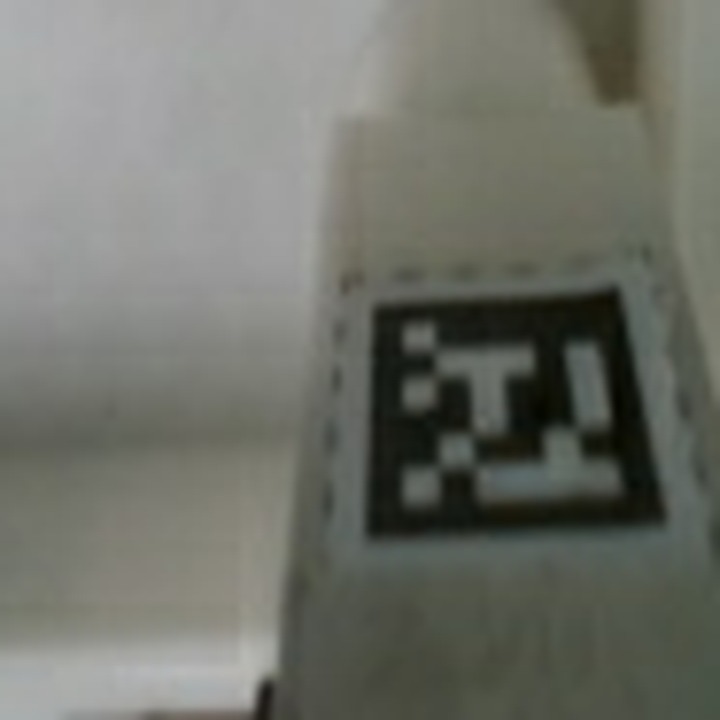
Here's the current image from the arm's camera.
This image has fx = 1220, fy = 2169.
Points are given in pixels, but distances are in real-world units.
measured distance the spot at (34, 592) to the spot at (11, 352): 2.1 centimeters.
depth of the spot at (11, 352): 15.5 centimeters.
lens-to-spot at (34, 592) distance: 14.2 centimeters.
the spot at (112, 398) vs the spot at (569, 73) nearer: The spot at (569, 73).
the spot at (181, 81) depth from viewpoint: 14.6 centimeters.
range to the spot at (120, 352): 15.5 centimeters.
camera range to the spot at (251, 321): 15.3 centimeters.
